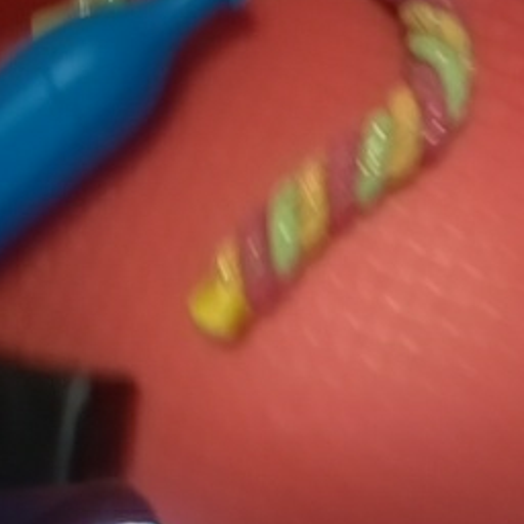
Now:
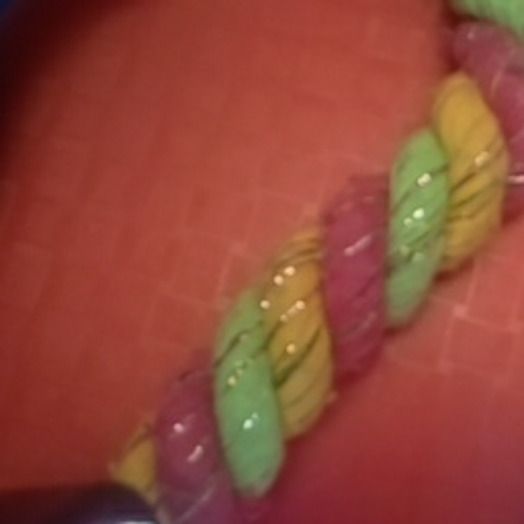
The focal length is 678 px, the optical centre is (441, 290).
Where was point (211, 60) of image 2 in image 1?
[286, 69]
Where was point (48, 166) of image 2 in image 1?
[199, 112]
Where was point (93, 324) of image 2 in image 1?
[212, 191]
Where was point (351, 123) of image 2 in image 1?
[352, 107]
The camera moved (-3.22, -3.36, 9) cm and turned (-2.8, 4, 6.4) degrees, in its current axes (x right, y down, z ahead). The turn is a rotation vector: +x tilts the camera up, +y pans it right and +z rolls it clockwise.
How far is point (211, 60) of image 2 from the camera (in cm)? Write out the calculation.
In image 1: (286, 69)
Lens distortion: small
Corrected for the turn = (286, 69) rotated by (2.8, -4, -6.4) degrees = (206, 49)
Shift in y = 49 - 60 = -11 px
Pixels from centre = 49 - 290 = -241 px
Depth = (focal length * move down - pixels from centre * move ahead) / shift = (678 * (-3.36) - (-241) * 9) / (-11) = (-2278.08 - (-2169)) / (-11) = -109.08 / (-11) = 9.9 cm
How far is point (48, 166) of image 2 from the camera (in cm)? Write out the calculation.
In image 1: (199, 112)
Lens distortion: too large to triangulate
Depth by eye: about 9.4 cm
